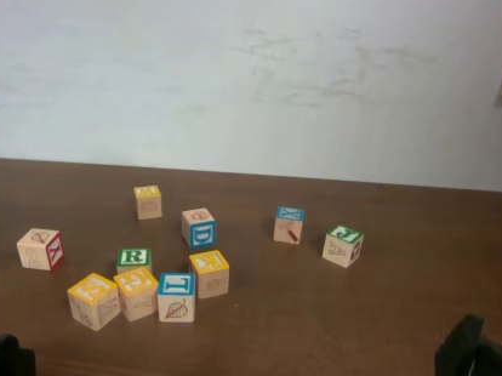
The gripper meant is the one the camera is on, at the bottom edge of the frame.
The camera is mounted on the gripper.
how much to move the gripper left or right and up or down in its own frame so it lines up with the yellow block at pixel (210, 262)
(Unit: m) left: 0.007 m, down: 0.123 m
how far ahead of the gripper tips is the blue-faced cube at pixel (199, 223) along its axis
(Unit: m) 0.322 m
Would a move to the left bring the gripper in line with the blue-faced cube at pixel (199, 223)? yes
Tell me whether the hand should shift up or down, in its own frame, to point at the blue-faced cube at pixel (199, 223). down
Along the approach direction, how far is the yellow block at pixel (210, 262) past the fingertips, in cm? 24.6 cm
